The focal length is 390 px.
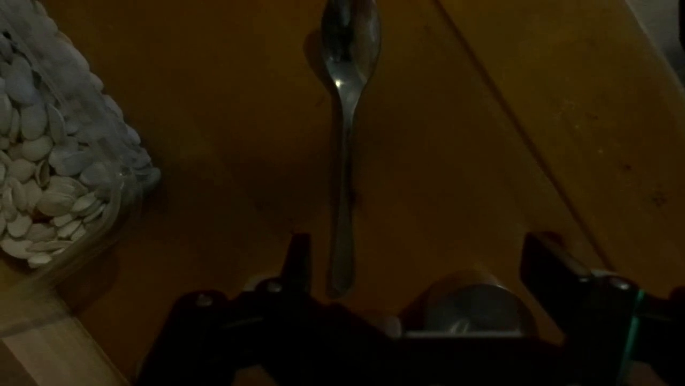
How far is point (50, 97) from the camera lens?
0.21m

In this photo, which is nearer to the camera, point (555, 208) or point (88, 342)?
point (555, 208)

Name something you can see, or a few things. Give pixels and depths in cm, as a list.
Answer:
- shiny metal cup (471, 311): 21.3 cm
- metal spoon (348, 75): 21.9 cm

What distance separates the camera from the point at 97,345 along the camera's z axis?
10.31 inches

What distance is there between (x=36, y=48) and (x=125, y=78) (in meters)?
0.04

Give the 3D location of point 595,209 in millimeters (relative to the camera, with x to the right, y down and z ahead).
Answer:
(143, 8, 225)

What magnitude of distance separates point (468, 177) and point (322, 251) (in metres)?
0.10

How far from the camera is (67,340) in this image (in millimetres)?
247

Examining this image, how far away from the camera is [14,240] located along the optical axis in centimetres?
22.6

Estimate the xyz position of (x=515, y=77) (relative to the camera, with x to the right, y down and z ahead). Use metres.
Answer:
(0.094, -0.066, 0.219)

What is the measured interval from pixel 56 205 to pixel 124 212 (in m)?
0.03

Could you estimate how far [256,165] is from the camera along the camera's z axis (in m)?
0.24

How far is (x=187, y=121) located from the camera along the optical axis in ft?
0.79

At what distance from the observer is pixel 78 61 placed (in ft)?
0.76

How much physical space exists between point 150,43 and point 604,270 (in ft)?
0.98

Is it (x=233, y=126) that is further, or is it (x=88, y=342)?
(x=88, y=342)

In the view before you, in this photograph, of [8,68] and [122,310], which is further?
[122,310]

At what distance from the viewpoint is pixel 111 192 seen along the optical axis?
218mm
